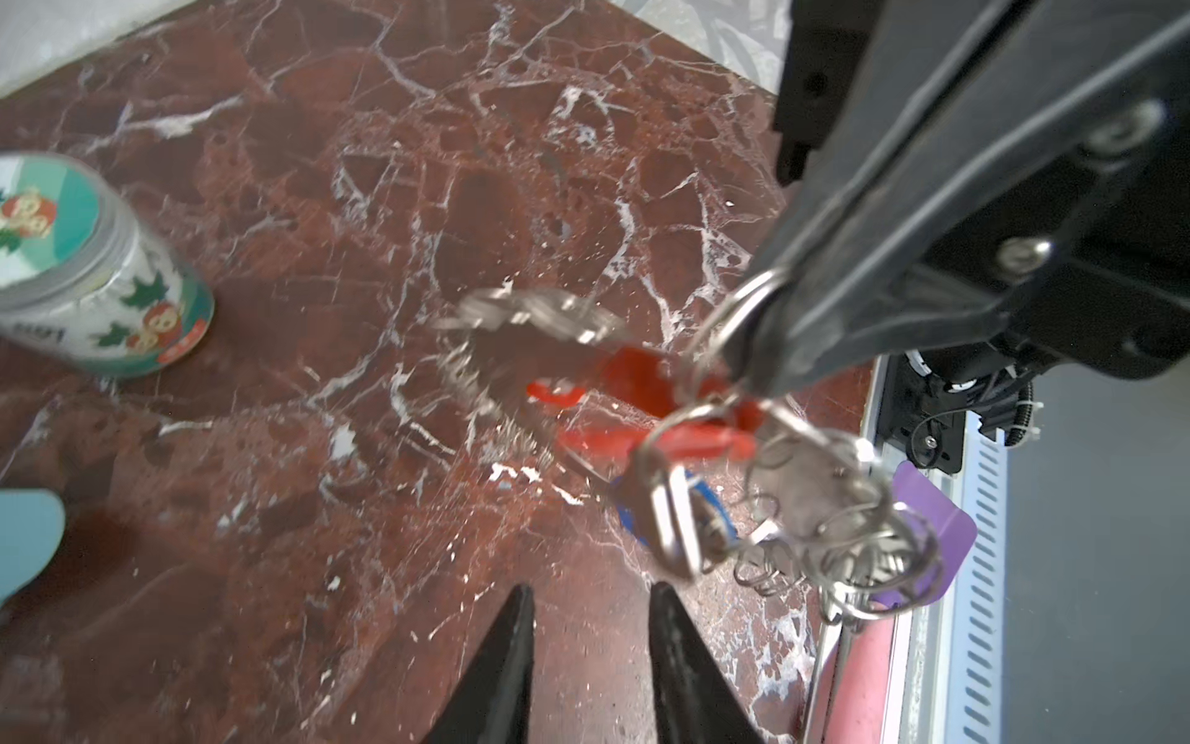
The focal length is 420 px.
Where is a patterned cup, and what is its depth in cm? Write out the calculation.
Location: (109, 290)
Edges: (107, 185), (107, 377)
Size in the image = 377 - 185 = 192 px
Actual size ≈ 10.8 cm
Depth = focal length * actual size / size in the image = 420 * 10.8 / 192 = 23.6 cm
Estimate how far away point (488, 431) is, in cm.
29.1
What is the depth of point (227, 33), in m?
0.384
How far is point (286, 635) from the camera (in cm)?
23.0
